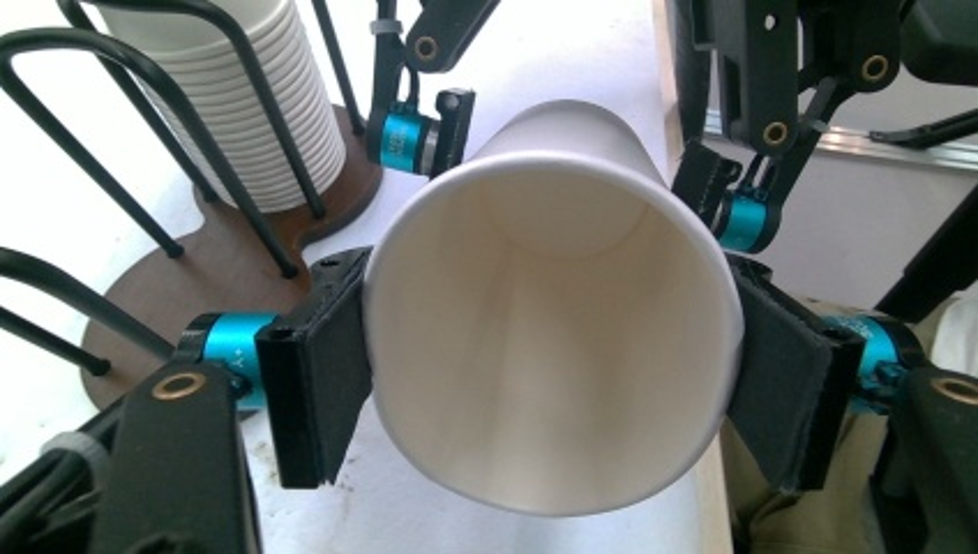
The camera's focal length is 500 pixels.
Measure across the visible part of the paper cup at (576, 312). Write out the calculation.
Physical size ≈ 6.6 cm
Edge pixels: (397, 447), (700, 220)
Apparent size = sqrt((700 - 397)^2 + (447 - 220)^2) = 379 px
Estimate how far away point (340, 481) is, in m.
0.209
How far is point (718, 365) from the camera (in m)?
0.084
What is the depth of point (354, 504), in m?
0.204
